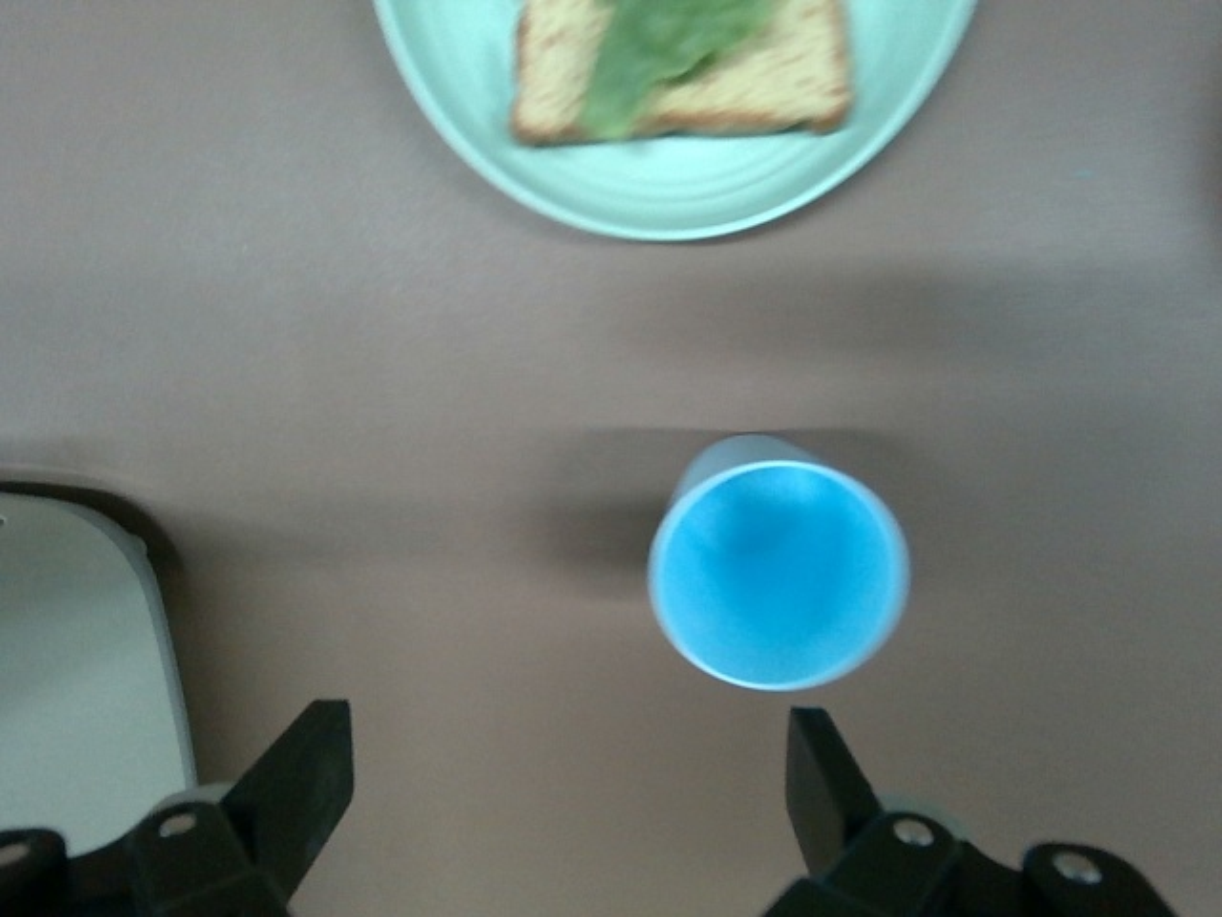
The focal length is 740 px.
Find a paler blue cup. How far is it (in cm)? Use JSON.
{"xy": [778, 558], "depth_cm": 30.5}
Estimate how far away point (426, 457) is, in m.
0.313
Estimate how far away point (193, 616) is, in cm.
33.9
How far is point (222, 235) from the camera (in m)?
0.294
